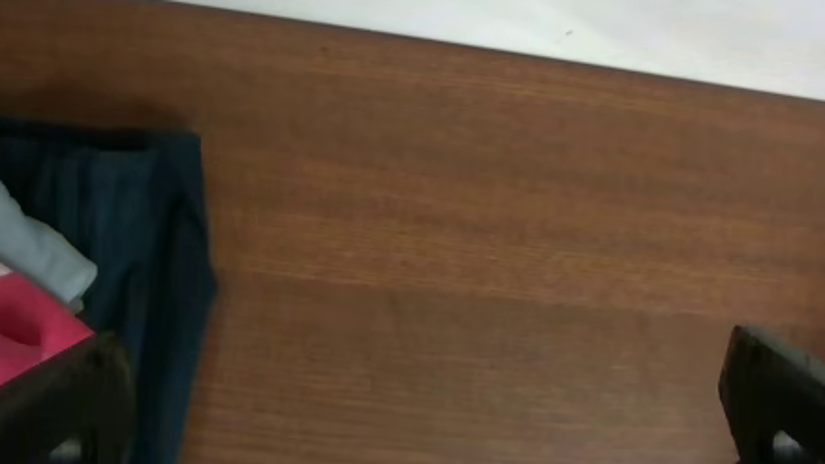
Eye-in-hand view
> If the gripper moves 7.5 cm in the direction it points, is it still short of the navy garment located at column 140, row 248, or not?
yes
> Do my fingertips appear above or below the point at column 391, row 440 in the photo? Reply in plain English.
In the photo, the fingertips are above the point at column 391, row 440.
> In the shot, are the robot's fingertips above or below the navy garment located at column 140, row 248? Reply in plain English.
In the shot, the robot's fingertips are below the navy garment located at column 140, row 248.
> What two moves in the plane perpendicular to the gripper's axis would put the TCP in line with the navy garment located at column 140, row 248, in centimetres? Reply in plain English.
It's 14.1 cm to the left and 10.1 cm down.
